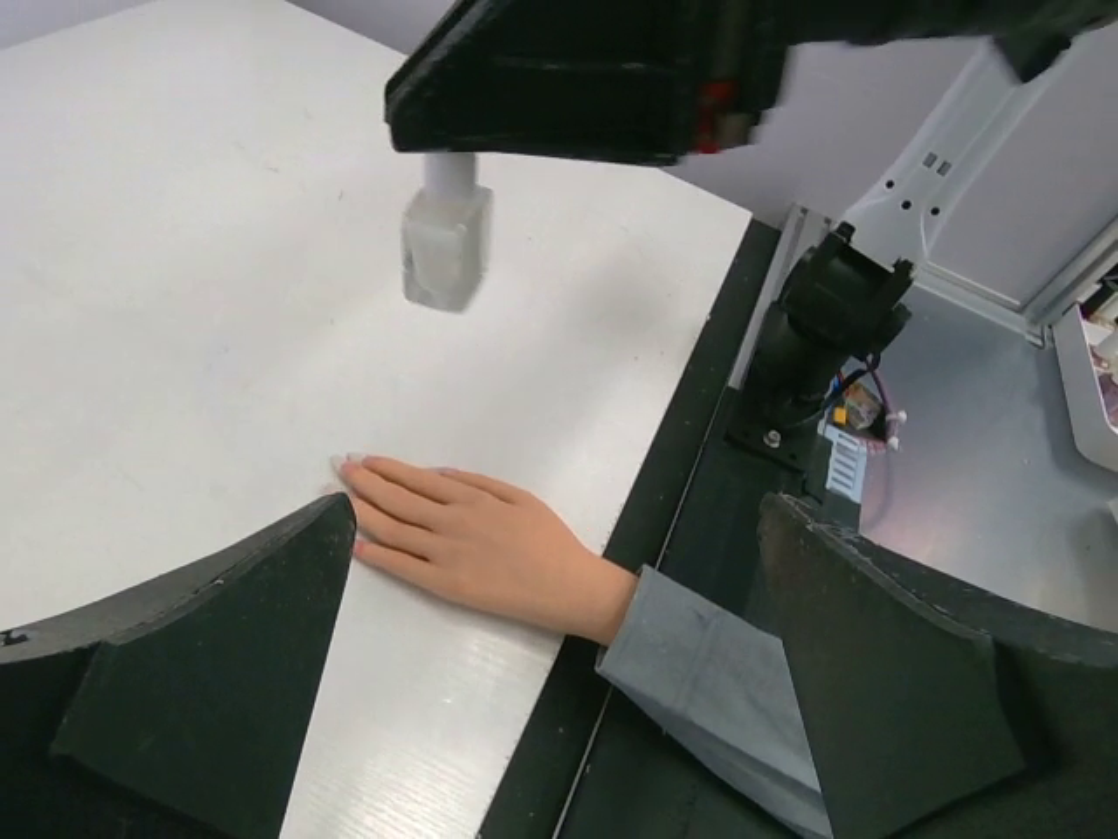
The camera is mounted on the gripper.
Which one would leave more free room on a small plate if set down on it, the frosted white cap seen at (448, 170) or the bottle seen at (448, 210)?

The frosted white cap

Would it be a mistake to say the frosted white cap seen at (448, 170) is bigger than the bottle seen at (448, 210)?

Yes

